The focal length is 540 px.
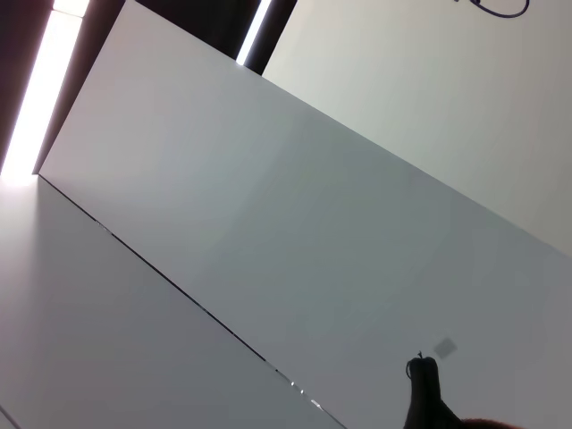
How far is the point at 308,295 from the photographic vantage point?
869 millimetres

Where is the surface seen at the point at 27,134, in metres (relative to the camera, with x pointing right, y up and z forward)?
(-1.276, 0.417, 2.776)

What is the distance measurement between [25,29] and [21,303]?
7.396ft

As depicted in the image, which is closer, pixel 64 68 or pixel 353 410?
pixel 353 410

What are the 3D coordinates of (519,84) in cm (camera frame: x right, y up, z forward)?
(65.1, 36.1, 149.5)

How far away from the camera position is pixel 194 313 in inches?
35.81

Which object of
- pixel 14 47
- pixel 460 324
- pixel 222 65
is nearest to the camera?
pixel 460 324

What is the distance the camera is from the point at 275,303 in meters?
0.89

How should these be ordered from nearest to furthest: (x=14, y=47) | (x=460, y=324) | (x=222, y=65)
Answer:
(x=460, y=324), (x=222, y=65), (x=14, y=47)

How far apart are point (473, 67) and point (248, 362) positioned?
1127 mm

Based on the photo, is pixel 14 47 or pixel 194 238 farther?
pixel 14 47

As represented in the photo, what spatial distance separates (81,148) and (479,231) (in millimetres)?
732

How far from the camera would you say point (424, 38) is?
162.7 cm

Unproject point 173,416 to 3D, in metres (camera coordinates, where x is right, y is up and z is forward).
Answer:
(-0.136, -0.256, 0.704)

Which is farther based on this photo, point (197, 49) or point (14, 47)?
point (14, 47)

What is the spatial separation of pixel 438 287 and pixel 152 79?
0.61m

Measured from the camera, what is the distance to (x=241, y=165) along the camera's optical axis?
91.9 centimetres

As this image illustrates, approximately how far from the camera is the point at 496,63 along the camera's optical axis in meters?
1.53

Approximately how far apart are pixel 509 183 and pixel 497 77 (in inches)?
11.75

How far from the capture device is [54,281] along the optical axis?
2.758ft

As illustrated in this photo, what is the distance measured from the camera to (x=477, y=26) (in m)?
1.56

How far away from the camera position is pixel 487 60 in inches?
60.59

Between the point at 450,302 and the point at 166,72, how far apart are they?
0.62 metres
